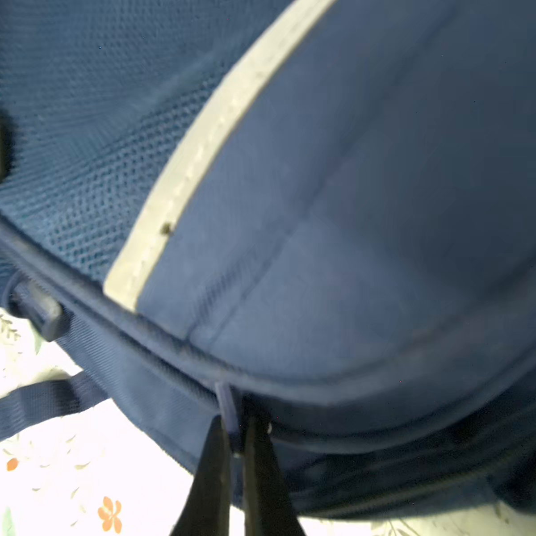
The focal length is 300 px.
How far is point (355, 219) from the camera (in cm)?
6.1
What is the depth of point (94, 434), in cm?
19.0
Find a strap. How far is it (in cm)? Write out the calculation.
Pixel: (36, 403)
Edge pixels: (21, 387), (36, 423)
Span in pixels = √((36 - 21)² + (423 - 387)²) = 39 px
True span ≈ 2.5 cm
Distance from the camera = focal length · true span / span in pixels = 300 · 2.5 / 39 = 19.2 cm
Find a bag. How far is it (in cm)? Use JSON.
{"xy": [331, 218], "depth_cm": 6.1}
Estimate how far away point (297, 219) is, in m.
0.06
